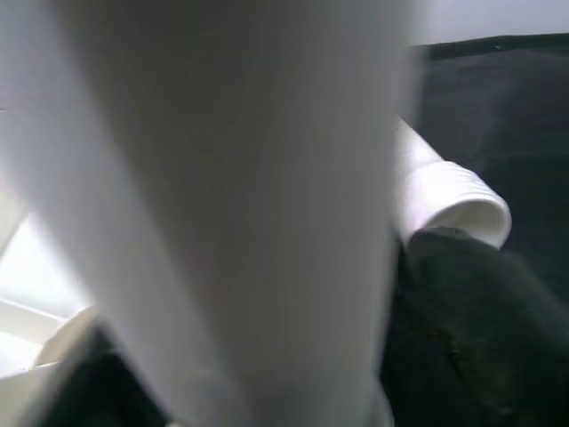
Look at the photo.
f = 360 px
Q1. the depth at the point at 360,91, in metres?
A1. 0.072

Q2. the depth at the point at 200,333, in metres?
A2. 0.066

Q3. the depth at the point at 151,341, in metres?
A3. 0.072

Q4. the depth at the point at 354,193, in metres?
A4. 0.083

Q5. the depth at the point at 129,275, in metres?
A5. 0.077

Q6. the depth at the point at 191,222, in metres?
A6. 0.073

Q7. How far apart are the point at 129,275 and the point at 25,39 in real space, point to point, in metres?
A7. 0.050

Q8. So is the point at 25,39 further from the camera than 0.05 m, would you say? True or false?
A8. true

